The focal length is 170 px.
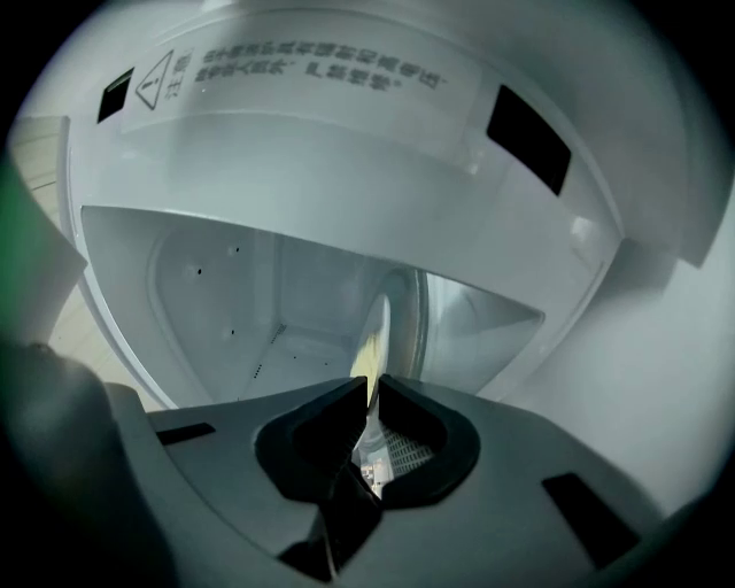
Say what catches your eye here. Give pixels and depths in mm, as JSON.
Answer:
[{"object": "white microwave", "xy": [229, 287], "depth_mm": 179}]

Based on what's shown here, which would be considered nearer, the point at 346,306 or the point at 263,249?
the point at 263,249

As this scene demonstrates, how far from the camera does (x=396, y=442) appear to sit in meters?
0.081

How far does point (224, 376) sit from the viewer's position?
6.72 inches

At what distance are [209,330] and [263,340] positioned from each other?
0.446ft

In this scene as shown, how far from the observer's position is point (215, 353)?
16.1cm

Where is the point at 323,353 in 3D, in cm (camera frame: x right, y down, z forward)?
(-9.8, 12.2, 34.5)

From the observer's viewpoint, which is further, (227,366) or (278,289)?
(278,289)

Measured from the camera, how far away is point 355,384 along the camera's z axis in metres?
0.095

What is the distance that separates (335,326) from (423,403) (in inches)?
12.40

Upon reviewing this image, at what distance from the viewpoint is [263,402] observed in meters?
0.062

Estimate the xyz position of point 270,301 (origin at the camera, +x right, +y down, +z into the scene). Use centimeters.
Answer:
(-18.0, 1.2, 28.9)

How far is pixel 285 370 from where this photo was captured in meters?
0.280

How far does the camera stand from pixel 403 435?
0.253 feet

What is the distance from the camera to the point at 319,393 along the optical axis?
0.253 ft

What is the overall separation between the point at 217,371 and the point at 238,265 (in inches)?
5.28
